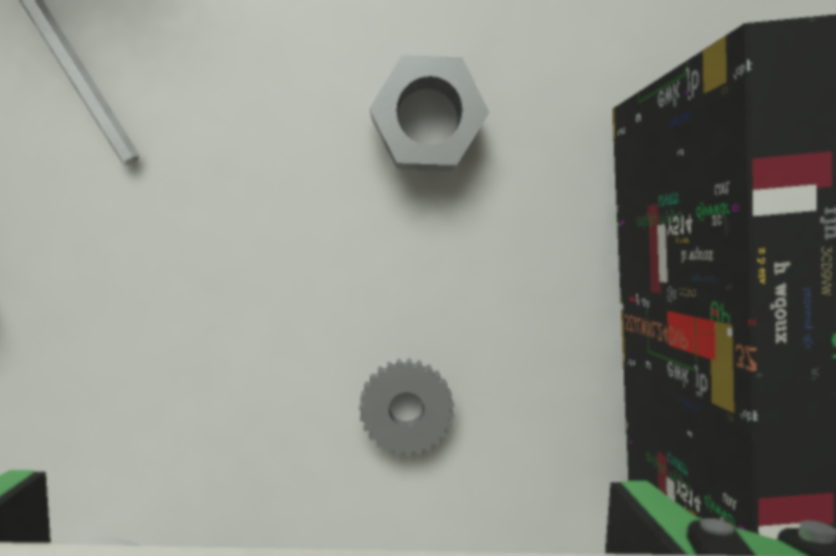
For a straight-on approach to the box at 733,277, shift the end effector 90 mm to the right and 43 mm up.
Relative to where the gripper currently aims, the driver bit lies 88 mm to the left and 101 mm up.
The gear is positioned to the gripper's right.
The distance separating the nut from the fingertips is 143 mm.
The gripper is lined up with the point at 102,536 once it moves 91 mm to the left and 57 mm down.
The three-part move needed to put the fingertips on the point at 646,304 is 91 mm to the right, 30 mm up and 84 mm forward.
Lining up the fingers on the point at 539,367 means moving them 65 mm to the right and 6 mm up.
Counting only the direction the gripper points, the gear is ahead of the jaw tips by 99 mm.
